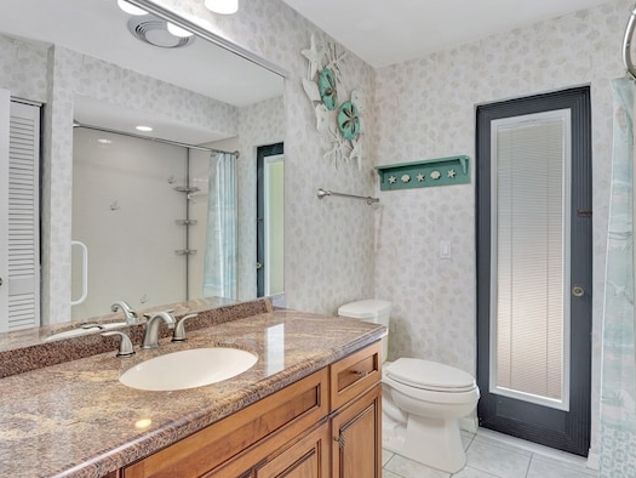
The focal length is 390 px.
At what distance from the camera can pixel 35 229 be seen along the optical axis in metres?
1.08

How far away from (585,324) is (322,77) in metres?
1.95

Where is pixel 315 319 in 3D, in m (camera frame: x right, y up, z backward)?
(-0.01, -0.35, -1.69)

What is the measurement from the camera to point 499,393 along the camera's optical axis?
2.40 metres

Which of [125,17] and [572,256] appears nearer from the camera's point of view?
[125,17]

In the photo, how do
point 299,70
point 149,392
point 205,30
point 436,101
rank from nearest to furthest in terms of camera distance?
point 149,392 < point 205,30 < point 299,70 < point 436,101

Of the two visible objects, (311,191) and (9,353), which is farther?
(311,191)

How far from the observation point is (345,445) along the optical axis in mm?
1349

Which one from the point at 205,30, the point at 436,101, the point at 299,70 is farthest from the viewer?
the point at 436,101

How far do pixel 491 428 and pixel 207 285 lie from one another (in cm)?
196

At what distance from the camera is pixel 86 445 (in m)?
0.65

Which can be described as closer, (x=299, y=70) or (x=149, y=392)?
(x=149, y=392)

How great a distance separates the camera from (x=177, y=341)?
4.34 feet

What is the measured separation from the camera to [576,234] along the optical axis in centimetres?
217

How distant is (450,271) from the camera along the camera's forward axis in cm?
250

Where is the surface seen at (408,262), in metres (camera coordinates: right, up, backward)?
(0.60, -0.16, -2.65)

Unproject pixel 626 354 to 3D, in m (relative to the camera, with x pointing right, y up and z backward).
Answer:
(1.23, -0.46, -1.64)

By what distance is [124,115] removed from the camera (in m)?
1.31

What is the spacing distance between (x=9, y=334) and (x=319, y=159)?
1.65 m

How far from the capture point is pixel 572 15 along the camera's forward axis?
7.06 feet

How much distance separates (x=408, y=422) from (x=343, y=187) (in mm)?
1402

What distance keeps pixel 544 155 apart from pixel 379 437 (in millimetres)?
1763

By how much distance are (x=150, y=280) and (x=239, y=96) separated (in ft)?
3.03
